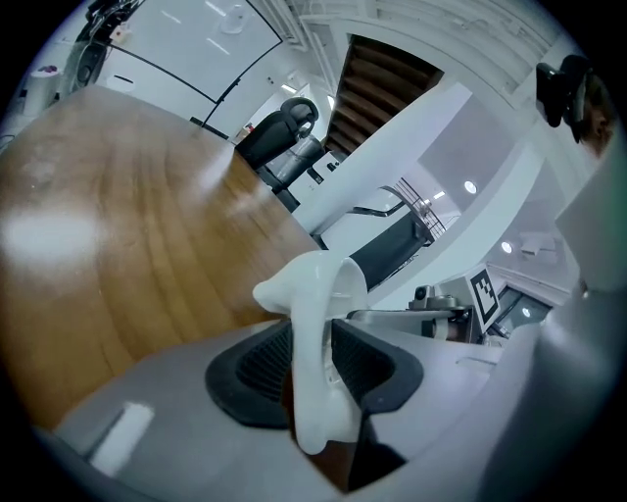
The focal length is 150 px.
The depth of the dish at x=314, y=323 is 3.8 in.
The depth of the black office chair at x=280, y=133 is 23.9 in.
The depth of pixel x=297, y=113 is 22.6 in.
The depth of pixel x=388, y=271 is 45.9 in.
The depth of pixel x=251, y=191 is 13.9 in.
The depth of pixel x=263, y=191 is 16.8 in.
